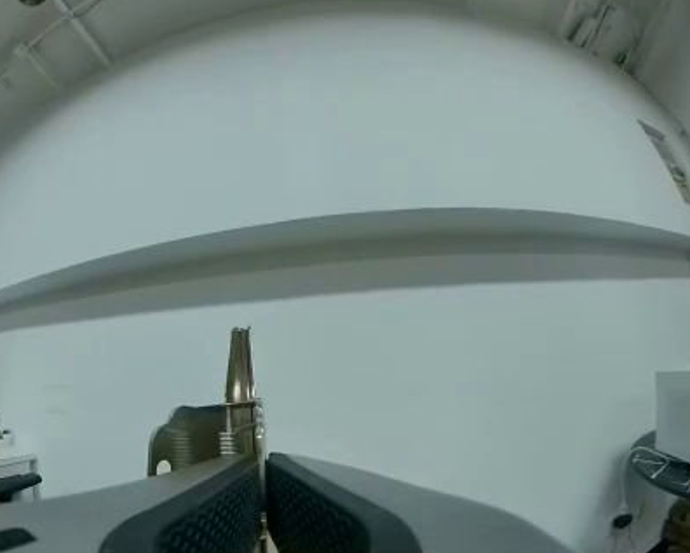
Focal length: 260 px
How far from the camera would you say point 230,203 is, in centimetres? 68.4 centimetres
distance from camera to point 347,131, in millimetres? 799 millimetres
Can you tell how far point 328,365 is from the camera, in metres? 0.700 metres
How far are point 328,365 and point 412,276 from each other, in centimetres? 36.0 centimetres
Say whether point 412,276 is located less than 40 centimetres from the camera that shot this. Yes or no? no
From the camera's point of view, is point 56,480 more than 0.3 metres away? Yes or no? yes
